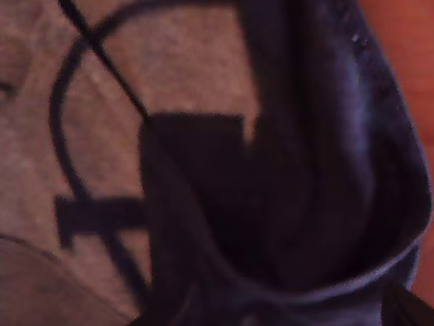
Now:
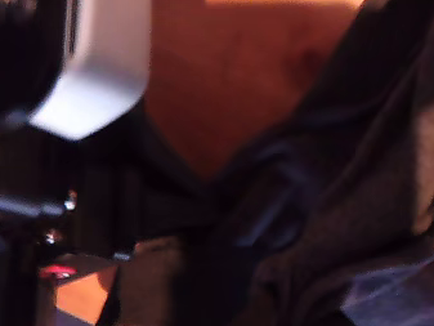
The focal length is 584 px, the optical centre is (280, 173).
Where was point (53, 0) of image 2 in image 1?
moved
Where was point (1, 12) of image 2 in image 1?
moved
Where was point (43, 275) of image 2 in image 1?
moved
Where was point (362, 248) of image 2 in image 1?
moved
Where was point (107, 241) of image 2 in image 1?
moved
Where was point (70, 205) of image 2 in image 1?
out of view
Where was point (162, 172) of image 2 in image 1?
out of view
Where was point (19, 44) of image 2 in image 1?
moved
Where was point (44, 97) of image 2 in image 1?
out of view
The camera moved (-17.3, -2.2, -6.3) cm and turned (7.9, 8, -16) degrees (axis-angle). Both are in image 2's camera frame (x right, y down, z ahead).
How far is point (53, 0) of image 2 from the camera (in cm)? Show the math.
Same point in image 1: it moved, so can't triangulate
Depth by eye ≈ 10.1 cm
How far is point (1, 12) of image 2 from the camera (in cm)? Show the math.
Same point in image 1: it moved, so can't triangulate
Depth by eye ≈ 10.4 cm
